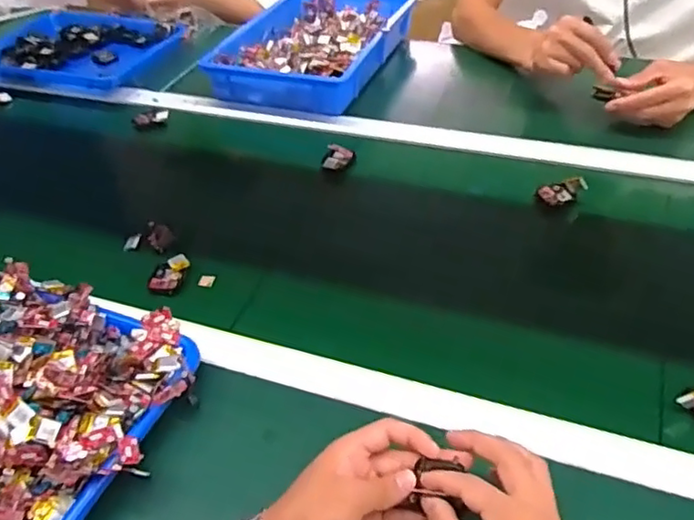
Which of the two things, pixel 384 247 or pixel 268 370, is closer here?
pixel 268 370

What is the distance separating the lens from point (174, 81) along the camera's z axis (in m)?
1.043

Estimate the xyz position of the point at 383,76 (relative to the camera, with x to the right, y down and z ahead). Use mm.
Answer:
(58, -294, 1022)

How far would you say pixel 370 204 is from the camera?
836 millimetres

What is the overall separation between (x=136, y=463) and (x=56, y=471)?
0.208 feet

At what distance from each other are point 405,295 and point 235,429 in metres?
0.370

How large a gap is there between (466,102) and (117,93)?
0.542 metres

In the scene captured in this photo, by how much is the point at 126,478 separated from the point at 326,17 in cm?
88.6

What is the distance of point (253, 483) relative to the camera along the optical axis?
0.532 meters

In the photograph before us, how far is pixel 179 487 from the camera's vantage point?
510 mm

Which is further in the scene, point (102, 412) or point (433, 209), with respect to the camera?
point (433, 209)

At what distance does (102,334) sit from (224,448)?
0.168 meters

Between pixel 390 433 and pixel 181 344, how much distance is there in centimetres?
23.2

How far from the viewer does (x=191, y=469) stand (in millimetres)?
517

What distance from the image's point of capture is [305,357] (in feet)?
1.985

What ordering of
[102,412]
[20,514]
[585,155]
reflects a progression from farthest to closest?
[585,155]
[102,412]
[20,514]

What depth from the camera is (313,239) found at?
2.708 feet

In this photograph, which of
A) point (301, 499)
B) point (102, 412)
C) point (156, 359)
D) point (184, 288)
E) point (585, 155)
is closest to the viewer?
point (301, 499)

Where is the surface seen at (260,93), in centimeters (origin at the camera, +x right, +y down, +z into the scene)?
(-13.0, -24.6, 93.9)

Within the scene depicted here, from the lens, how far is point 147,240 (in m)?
0.725

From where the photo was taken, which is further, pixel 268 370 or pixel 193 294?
pixel 193 294

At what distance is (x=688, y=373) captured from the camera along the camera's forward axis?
0.557m

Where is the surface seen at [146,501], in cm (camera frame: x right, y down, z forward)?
(-16.5, 19.9, 49.6)
